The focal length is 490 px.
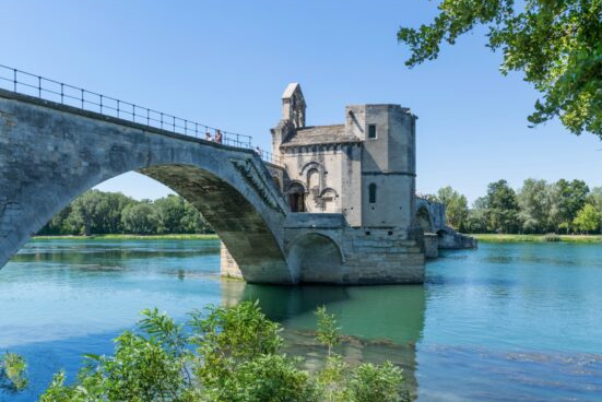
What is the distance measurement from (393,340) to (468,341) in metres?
2.73

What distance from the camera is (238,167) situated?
25.8m

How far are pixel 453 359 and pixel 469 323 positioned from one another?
5.70m

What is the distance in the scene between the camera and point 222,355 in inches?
335

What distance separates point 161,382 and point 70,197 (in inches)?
414

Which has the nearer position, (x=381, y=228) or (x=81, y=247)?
(x=381, y=228)

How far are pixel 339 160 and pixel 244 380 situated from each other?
83.9 ft

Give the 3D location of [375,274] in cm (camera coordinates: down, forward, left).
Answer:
(462, 3035, -466)

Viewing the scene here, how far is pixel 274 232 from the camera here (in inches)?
1145

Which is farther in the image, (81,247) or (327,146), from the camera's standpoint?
(81,247)

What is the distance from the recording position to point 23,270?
132ft

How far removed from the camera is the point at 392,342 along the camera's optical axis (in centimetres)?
1759

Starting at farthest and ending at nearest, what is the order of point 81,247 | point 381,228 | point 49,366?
point 81,247 > point 381,228 > point 49,366

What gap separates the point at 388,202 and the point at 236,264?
1128cm

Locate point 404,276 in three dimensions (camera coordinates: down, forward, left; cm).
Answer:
(478, 3044, -654)

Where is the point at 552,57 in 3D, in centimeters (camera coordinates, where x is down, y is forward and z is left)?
(-268, 900, -469)

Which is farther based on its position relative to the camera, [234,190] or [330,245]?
[330,245]

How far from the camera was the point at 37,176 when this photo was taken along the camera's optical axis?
584 inches

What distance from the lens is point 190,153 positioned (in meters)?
22.1

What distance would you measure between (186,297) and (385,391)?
2041cm

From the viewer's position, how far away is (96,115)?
1716 centimetres

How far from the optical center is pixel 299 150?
33.4 meters

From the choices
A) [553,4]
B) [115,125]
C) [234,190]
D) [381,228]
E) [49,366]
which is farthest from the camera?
[381,228]
